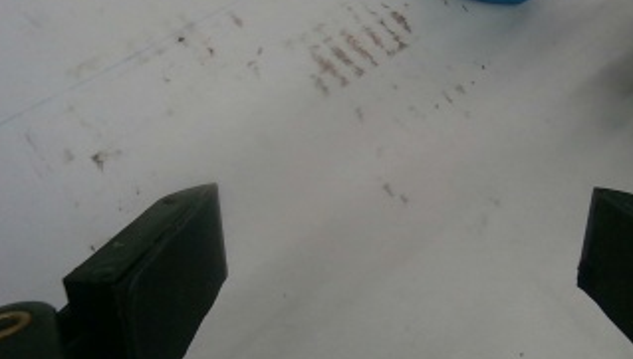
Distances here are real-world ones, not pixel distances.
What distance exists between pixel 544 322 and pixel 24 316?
0.746 ft

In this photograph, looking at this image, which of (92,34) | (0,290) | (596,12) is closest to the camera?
(0,290)

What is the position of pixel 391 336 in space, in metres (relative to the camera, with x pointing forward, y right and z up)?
(0.209, 0.037, -0.077)

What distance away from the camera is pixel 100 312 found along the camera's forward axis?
0.07 m

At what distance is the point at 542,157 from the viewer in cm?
23.9

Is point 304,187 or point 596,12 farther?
point 596,12

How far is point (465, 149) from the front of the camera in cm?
23.7

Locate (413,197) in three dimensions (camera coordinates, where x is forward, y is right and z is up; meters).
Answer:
(0.227, 0.052, -0.010)

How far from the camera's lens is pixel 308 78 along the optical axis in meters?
0.24

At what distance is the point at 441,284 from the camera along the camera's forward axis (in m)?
0.22

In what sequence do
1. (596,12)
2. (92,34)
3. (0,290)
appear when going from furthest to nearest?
1. (596,12)
2. (92,34)
3. (0,290)

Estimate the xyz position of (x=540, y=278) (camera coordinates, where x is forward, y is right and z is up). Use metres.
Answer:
(0.222, 0.121, -0.054)

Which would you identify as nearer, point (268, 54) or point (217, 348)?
point (217, 348)

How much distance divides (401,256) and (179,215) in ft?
0.51

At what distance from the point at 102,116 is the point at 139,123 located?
0.02m

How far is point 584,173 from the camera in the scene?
0.24 metres

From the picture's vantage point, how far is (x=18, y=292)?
20.2 cm

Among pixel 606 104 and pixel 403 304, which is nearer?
pixel 403 304

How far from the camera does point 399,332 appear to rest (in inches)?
8.25

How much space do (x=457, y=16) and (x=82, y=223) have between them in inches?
9.26

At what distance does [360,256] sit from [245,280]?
57 mm

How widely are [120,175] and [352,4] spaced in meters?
0.16

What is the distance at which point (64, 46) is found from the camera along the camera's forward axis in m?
0.23
